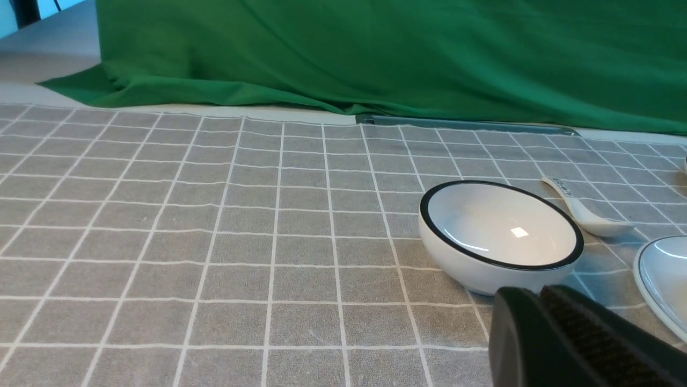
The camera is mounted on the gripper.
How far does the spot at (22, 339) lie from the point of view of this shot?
292 mm

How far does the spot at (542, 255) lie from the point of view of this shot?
350 mm

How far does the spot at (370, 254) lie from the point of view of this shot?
392 mm

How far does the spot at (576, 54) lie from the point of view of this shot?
642 mm

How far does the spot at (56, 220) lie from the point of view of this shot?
394 mm

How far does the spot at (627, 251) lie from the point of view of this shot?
427 mm

